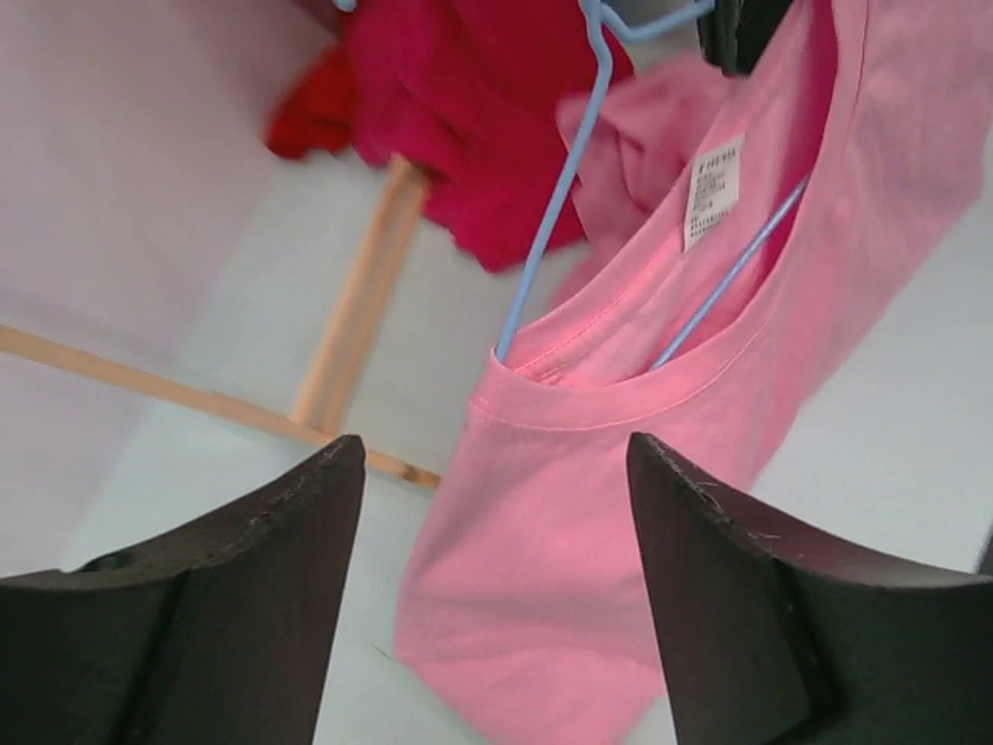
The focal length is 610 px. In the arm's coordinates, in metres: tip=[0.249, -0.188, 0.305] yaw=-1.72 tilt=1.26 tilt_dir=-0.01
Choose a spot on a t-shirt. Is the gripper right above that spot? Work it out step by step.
T-shirt: at (590, 514)
Spot straight below the gripper: (617, 514)
Gap right in the picture ≈ -0.011 m
Gap up in the picture ≈ -0.001 m
Picture right, in the arm's axes = (cos(yaw), sin(yaw)) = (cos(-1.72), sin(-1.72)) = (-0.149, -0.989)
Picture up, in the arm's axes = (-sin(yaw), cos(yaw)) = (0.989, -0.149)
Move = gap right · picture right + gap up · picture up = -0.011 · (-0.149, -0.989) + (-0.001) · (0.989, -0.149) = (0.001, 0.011) m
Goal = tip + move = (0.249, -0.188) + (0.001, 0.011) = (0.250, -0.177) m
Distance to move = √(0.001² + 0.011²) = 0.011 m
Lined up (within 0.02 m)? 0.011 < 0.02, so yes
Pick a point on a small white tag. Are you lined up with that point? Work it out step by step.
Small white tag: at (714, 190)
Spot straight below the gripper: (617, 514)
Gap right in the picture ≈ 0.060 m
Gap up in the picture ≈ 0.115 m
Picture right, in the arm's axes = (cos(yaw), sin(yaw)) = (cos(-1.72), sin(-1.72)) = (-0.149, -0.989)
Picture up, in the arm's axes = (-sin(yaw), cos(yaw)) = (0.989, -0.149)
Move = gap right · picture right + gap up · picture up = 0.060 · (-0.149, -0.989) + 0.115 · (0.989, -0.149) = (0.105, -0.076) m
Goal = tip + move = (0.249, -0.188) + (0.105, -0.076) = (0.354, -0.264) m
Distance to move = √(0.105² + (-0.076)²) = 0.130 m
Lined up (within 0.02 m)? 0.130 ≥ 0.02, so no
